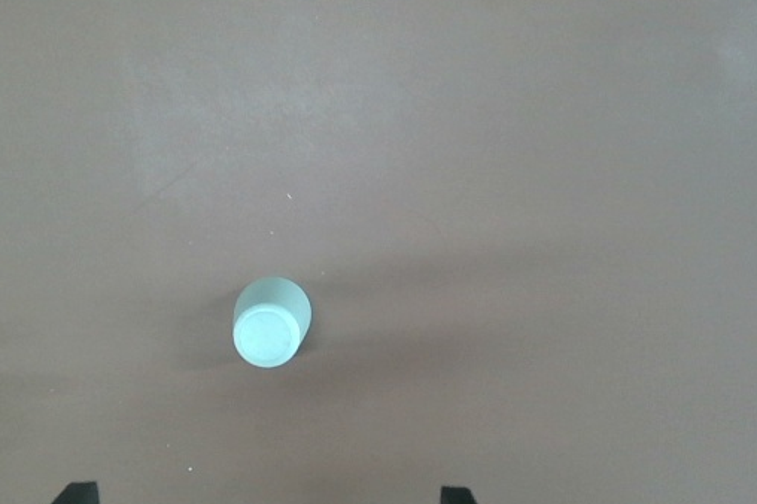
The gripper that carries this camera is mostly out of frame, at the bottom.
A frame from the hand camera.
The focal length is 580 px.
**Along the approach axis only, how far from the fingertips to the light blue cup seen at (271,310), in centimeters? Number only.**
32.2

